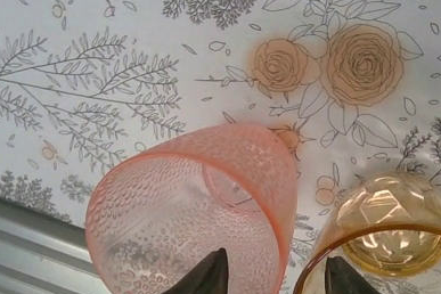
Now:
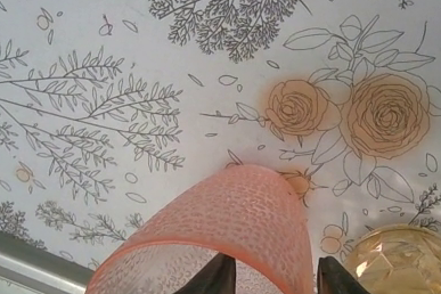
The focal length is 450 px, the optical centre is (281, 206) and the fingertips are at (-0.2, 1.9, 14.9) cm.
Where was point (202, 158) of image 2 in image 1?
[200, 122]
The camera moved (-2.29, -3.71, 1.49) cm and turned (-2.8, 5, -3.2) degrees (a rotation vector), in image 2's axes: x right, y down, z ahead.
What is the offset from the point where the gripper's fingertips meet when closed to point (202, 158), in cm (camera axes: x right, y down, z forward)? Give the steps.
In image 1: (200, 122)
Lens distortion: small
Corrected for the turn = (200, 122) rotated by (2.8, -5, 3.2) degrees = (163, 91)
Parallax in y = 91 - 158 = -67 px
Pixels from centre = 91 - 206 = -115 px
Depth = (focal length × move down - pixels from centre × move ahead) / parallax = (450 × (-3.71) - (-115) × 1.49) / (-67) = (-1669.5 - (-171.35)) / (-67) = -1498.15 / (-67) = 22.4 cm
Right of the camera = (x - centre x) × depth / focal length = (202 - 281) × 22.4 / 450 = -3.9 cm
Down from the camera = (y - centre y) × depth / focal length = (158 - 206) × 22.4 / 450 = -2.4 cm
Offset = (right, down, depth) - fingertips = (-3.9, -2.4, 22.4) - (-0.2, 1.9, 14.9) = (-3.7, -4.3, 7.5) cm
Between the fingers? no
